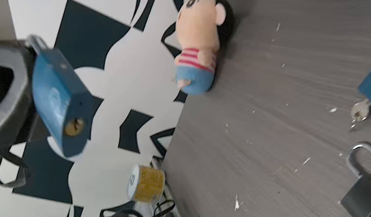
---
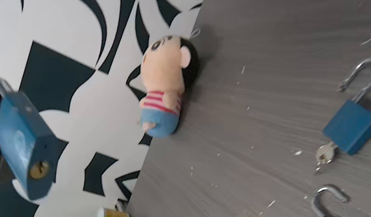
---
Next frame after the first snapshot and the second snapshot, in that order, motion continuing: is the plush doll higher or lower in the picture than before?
lower
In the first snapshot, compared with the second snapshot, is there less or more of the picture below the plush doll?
more
